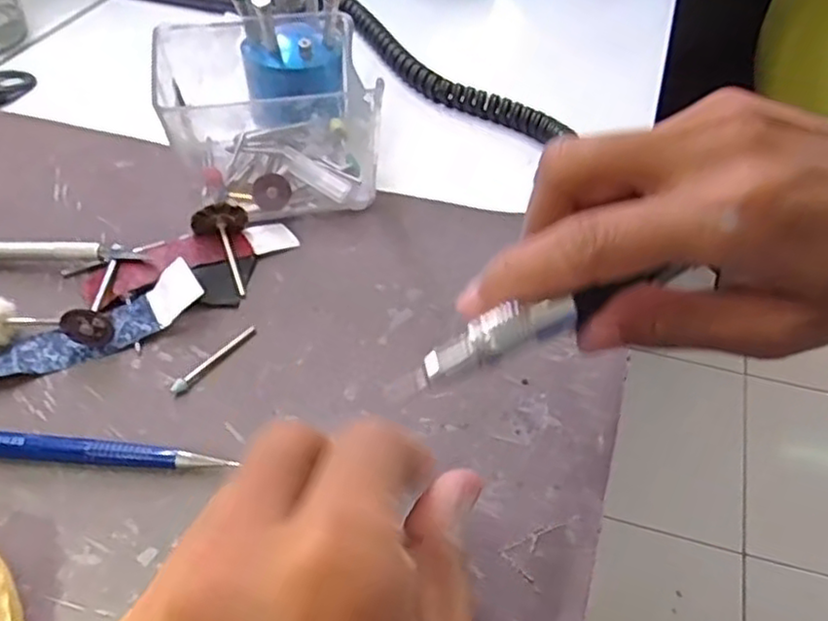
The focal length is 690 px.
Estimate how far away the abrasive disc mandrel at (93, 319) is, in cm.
27.5
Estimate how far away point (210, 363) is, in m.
0.264
